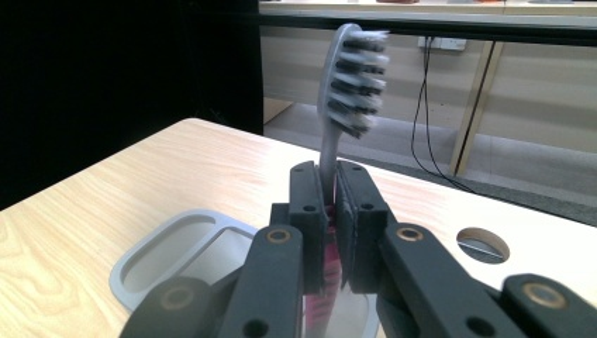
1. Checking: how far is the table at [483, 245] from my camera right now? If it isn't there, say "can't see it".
approximately 33.8 centimeters
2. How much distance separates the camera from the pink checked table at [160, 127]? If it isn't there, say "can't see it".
can't see it
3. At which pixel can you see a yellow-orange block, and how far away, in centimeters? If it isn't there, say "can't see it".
can't see it
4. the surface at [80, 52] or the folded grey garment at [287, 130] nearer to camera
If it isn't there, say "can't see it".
can't see it
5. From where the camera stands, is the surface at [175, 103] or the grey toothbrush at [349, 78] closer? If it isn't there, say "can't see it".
the grey toothbrush at [349, 78]
